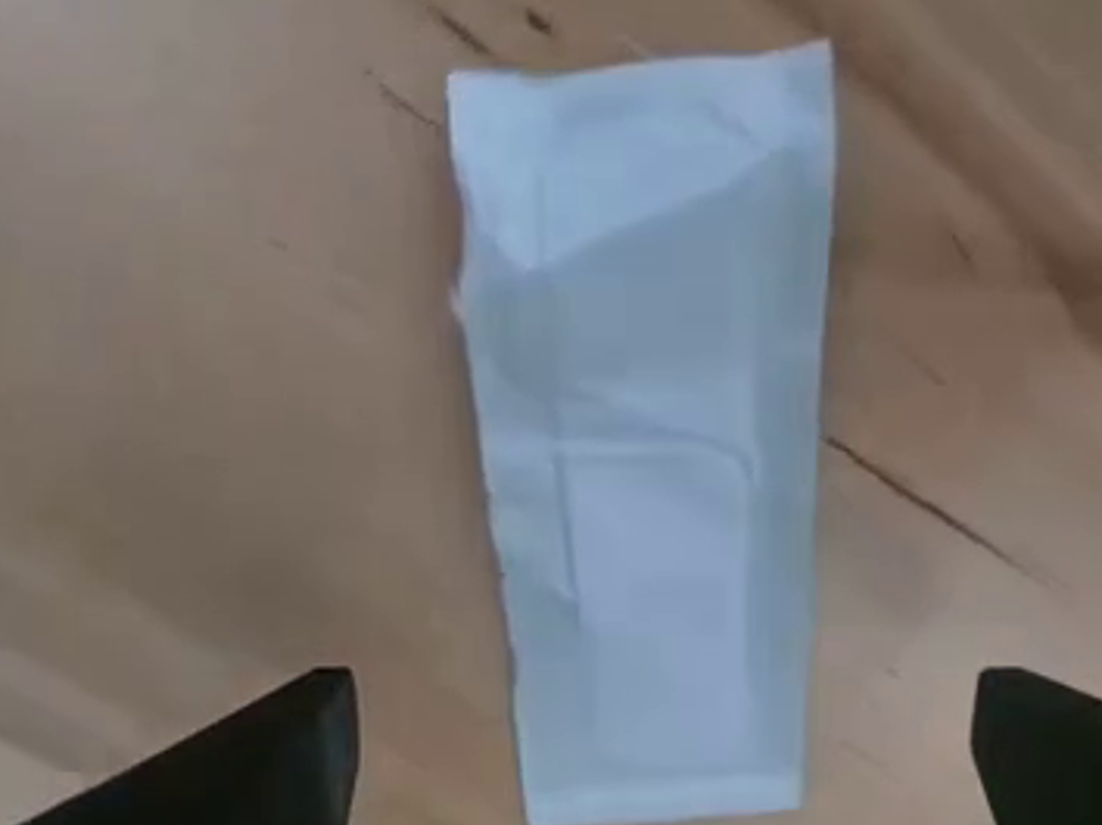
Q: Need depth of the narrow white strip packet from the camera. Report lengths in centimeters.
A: 8.7
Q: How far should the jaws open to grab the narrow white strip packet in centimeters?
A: 3.3
